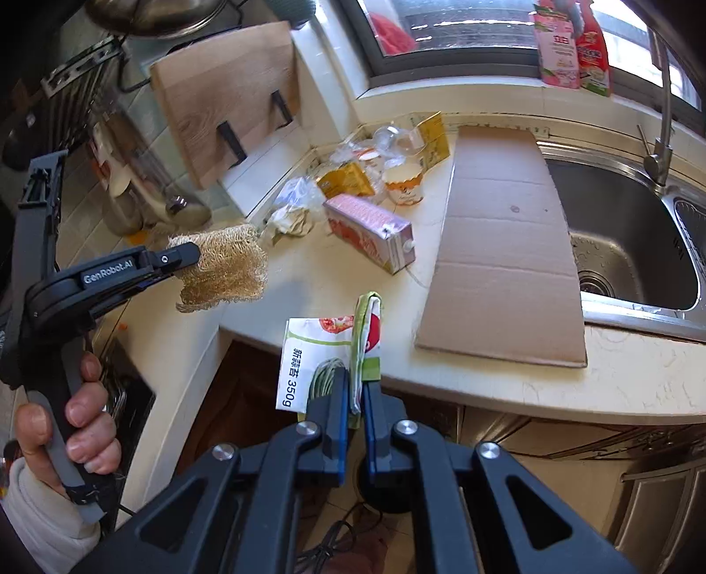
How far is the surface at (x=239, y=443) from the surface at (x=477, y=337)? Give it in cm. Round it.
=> 46
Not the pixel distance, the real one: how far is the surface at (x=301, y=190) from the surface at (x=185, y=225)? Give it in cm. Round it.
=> 26
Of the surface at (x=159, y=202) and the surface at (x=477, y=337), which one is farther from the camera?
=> surface at (x=159, y=202)
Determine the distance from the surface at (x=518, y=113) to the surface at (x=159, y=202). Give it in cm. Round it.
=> 77
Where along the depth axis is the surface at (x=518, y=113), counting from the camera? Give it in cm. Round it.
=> 39
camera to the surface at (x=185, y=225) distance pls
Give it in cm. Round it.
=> 48
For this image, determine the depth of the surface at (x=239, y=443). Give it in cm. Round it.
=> 44
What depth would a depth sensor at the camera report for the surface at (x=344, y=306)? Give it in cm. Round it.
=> 30
